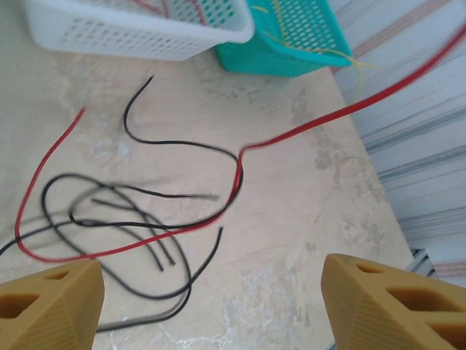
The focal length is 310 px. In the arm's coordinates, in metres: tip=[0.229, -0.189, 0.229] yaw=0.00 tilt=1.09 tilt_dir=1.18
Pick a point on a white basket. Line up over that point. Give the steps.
White basket: at (138, 38)
Going straight down, the gripper lands at: (48, 303)
Offset right in the image: about 0.013 m
Offset up in the image: about 0.243 m
Image right, in the arm's axes = (cos(yaw), sin(yaw)) = (cos(0.00), sin(0.00)) = (1.000, 0.000)
Image up, in the arm's axes = (-sin(yaw), cos(yaw)) = (0.000, 1.000)
Move = offset right * image right + offset up * image up = 0.013 * (1.000, 0.000) + 0.243 * (0.000, 1.000) = (0.013, 0.243) m
Goal = tip + move = (0.229, -0.189) + (0.013, 0.243) = (0.242, 0.054) m
Length of the move = sqrt(0.013^2 + 0.243^2) = 0.243 m
Lined up already (within 0.02 m)? 0.243 >= 0.02, so no
